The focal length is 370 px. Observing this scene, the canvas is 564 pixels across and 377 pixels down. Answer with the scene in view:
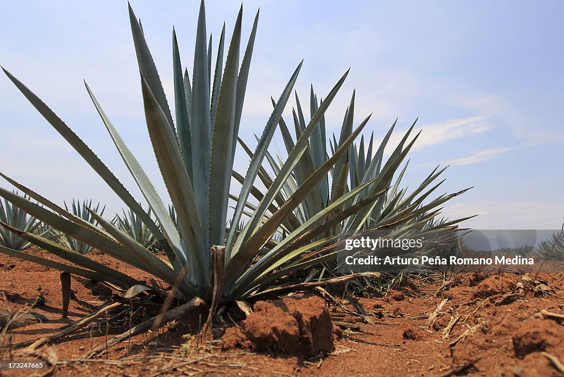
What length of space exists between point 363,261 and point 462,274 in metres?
1.41

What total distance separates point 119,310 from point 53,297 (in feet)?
3.20

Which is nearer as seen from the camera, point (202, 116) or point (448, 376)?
point (448, 376)

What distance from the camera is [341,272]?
10.8 feet

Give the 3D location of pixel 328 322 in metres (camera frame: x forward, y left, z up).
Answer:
(1.73, -0.22, -0.63)

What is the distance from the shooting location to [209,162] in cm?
212

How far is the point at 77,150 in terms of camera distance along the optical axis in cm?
185

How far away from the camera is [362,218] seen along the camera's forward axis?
341 cm

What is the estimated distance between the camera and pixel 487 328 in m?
1.64

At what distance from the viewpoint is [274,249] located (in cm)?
218

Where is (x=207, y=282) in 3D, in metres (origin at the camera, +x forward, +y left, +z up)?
(1.97, 0.40, -0.50)

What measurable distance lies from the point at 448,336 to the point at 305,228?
0.93m

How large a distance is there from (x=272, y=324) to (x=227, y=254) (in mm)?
689

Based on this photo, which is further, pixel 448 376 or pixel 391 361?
pixel 391 361

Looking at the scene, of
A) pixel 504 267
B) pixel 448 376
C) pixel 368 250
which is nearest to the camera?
pixel 448 376

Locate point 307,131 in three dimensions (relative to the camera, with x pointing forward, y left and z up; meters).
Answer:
(2.14, -0.15, 0.33)

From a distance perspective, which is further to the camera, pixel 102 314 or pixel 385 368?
pixel 102 314

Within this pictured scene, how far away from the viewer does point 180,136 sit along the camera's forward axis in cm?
219

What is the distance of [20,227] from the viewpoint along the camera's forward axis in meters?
5.71

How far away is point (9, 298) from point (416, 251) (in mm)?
3686

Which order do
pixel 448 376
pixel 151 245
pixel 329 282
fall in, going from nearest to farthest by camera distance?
pixel 448 376, pixel 329 282, pixel 151 245

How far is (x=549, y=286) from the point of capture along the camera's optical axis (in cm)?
219

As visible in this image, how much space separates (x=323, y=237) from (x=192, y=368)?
2.12 m
